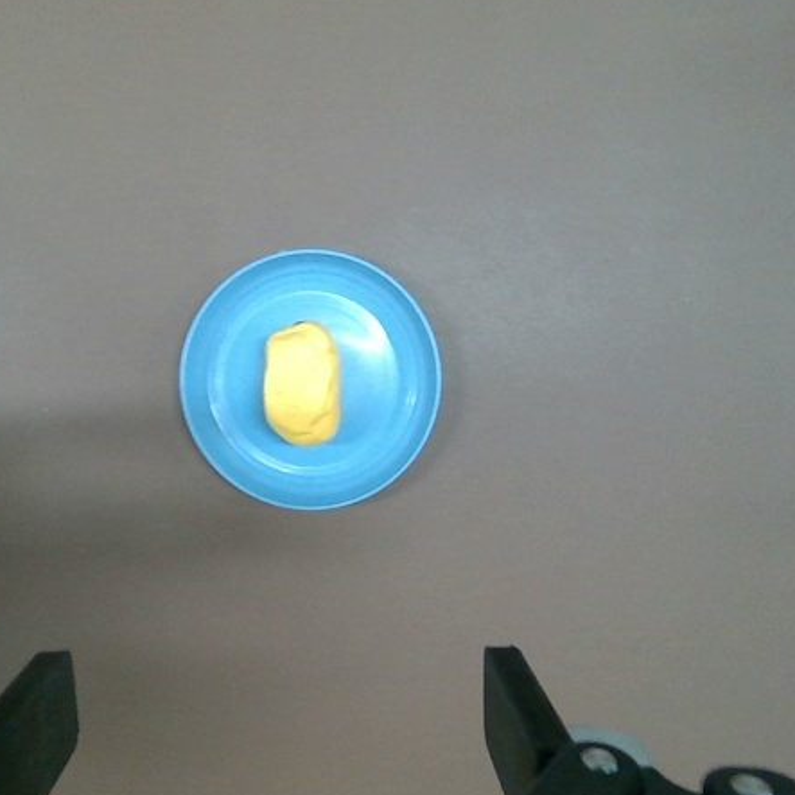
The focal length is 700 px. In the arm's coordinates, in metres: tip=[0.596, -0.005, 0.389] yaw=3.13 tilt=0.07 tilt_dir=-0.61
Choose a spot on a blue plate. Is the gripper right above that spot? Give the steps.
Blue plate: pixel (390, 361)
Spot straight below the gripper: (337, 448)
Gap right in the picture ~ 0.041 m
Gap up in the picture ~ 0.067 m
Picture right, in the arm's axes = (cos(yaw), sin(yaw)) = (cos(3.13), sin(3.13)) = (-1.000, 0.012)
Picture up, in the arm's axes = (-sin(yaw), cos(yaw)) = (-0.012, -1.000)
Move = gap right * picture right + gap up * picture up = 0.041 * (-1.000, 0.012) + 0.067 * (-0.012, -1.000) = (-0.042, -0.067) m
New position = tip + move = (0.596, -0.005) + (-0.042, -0.067) = (0.554, -0.072) m
Distance to move = sqrt((-0.042)**2 + (-0.067)**2) = 0.079 m
Lined up (within 0.02 m)? 0.079 >= 0.02, so no
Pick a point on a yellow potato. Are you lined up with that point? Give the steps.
Yellow potato: pixel (304, 359)
Spot straight below the gripper: (337, 448)
Gap right in the picture ~ -0.022 m
Gap up in the picture ~ 0.070 m
Picture right, in the arm's axes = (cos(yaw), sin(yaw)) = (cos(3.13), sin(3.13)) = (-1.000, 0.012)
Picture up, in the arm's axes = (-sin(yaw), cos(yaw)) = (-0.012, -1.000)
Move = gap right * picture right + gap up * picture up = -0.022 * (-1.000, 0.012) + 0.070 * (-0.012, -1.000) = (0.021, -0.070) m
New position = tip + move = (0.596, -0.005) + (0.021, -0.070) = (0.617, -0.075) m
Distance to move = sqrt(0.021**2 + (-0.070)**2) = 0.073 m
Lined up (within 0.02 m)? 0.073 >= 0.02, so no
